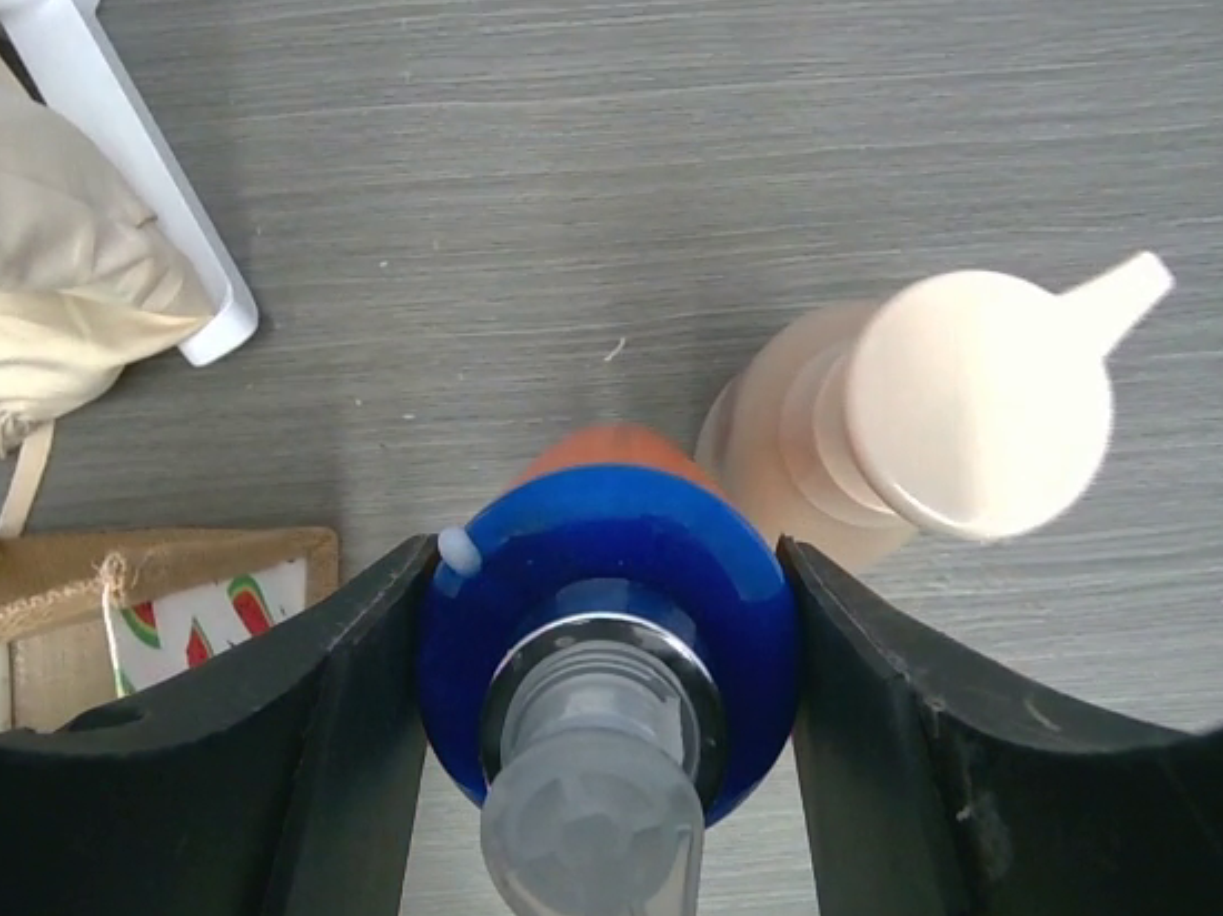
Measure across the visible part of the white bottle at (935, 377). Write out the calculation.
True size ≈ 4.5 cm
Edge pixels: (915, 285), (972, 539)
Size in the image = √((972 − 915)² + (539 − 285)²) = 260 px
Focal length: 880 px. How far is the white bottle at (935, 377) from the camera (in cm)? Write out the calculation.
Distance = focal length × true size ÷ size in the image = 880 × 4.5 ÷ 260 = 15.2 cm
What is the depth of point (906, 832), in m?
0.078
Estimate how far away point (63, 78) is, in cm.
33.9
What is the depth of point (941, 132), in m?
0.364
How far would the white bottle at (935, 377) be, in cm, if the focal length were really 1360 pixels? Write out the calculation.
Distance = focal length × true size ÷ size in the image = 1360 × 4.5 ÷ 260 = 23.5 cm
